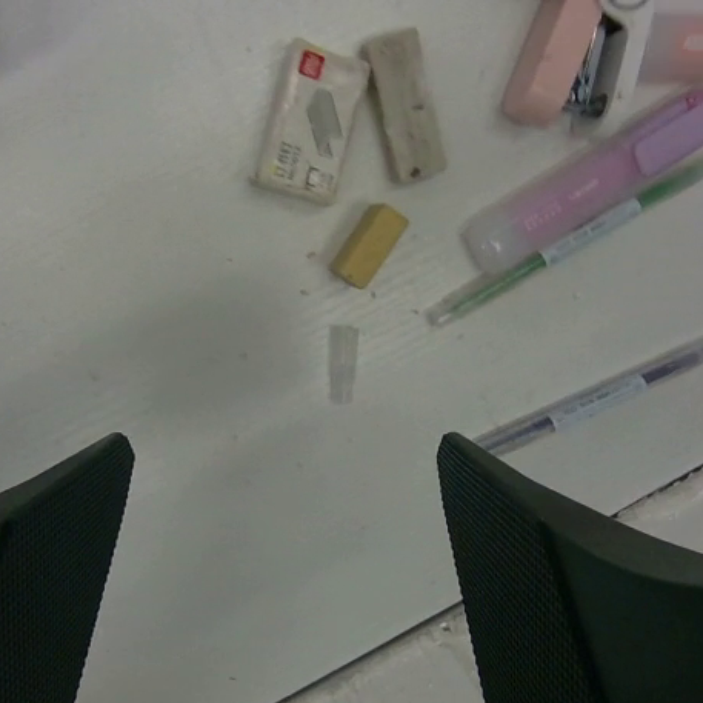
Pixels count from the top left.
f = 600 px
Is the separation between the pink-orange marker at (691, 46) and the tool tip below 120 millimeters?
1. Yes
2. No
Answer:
2
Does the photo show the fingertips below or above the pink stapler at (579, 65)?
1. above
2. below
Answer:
2
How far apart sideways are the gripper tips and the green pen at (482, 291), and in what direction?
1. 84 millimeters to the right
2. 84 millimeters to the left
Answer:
1
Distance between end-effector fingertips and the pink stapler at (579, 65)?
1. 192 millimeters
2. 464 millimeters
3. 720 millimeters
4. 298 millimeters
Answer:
1
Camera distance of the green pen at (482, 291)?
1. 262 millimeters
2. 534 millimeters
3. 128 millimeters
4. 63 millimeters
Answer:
1
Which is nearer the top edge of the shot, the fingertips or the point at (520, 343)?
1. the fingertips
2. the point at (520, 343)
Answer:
2
